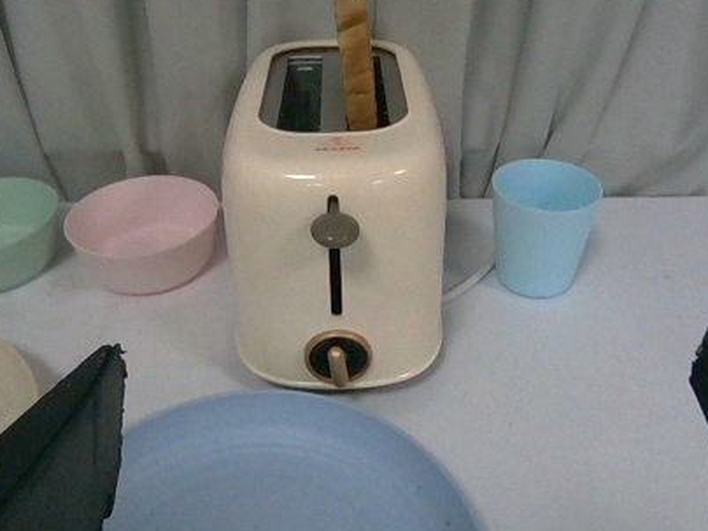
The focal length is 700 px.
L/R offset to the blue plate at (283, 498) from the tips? It comes to 3.0 cm to the left.
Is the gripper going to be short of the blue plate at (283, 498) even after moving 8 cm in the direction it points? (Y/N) Y.
